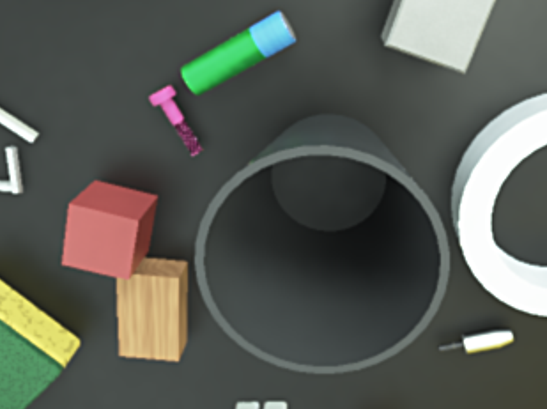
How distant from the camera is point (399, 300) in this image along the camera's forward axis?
9.31 inches

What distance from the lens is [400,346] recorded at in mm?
221

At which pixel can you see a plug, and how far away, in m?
[480,340], 0.315 m

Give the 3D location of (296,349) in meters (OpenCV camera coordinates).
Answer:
(0.009, 0.054, 0.234)

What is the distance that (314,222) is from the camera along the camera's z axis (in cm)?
30.6

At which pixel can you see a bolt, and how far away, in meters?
(176,117), 0.290 meters

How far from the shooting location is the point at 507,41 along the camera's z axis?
26.9 cm

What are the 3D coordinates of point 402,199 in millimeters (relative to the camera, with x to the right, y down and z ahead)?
(54, -2, 260)

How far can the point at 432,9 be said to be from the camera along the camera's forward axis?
0.236m

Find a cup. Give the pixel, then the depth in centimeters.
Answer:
(323,250), 29.2 centimeters

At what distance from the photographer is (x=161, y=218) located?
0.319m

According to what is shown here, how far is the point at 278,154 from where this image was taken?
0.654 feet

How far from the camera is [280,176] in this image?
299mm

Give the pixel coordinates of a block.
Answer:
(154, 310)

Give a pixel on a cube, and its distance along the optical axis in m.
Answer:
[438, 15], 0.237 m

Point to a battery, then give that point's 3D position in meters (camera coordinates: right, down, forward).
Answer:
[238, 54], at (-0.015, -0.064, 0.270)
